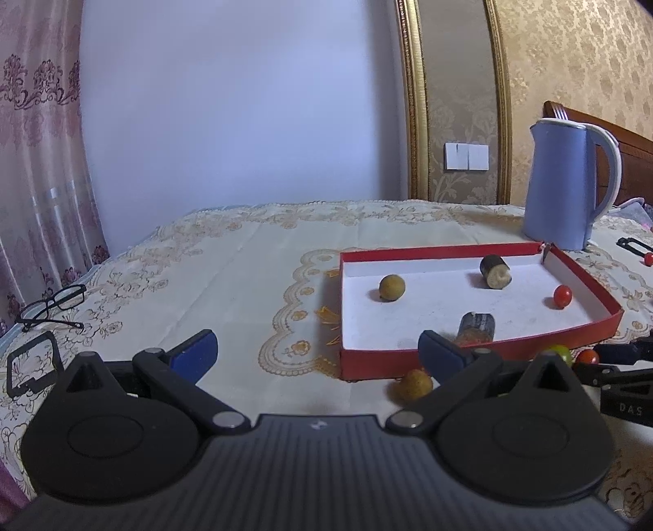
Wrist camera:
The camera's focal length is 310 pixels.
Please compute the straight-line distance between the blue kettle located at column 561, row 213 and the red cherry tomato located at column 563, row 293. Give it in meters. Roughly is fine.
0.24
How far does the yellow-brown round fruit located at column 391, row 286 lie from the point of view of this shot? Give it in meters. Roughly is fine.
0.33
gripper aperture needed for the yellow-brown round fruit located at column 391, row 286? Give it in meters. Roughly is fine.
0.03
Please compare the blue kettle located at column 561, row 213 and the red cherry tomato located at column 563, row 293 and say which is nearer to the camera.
red cherry tomato
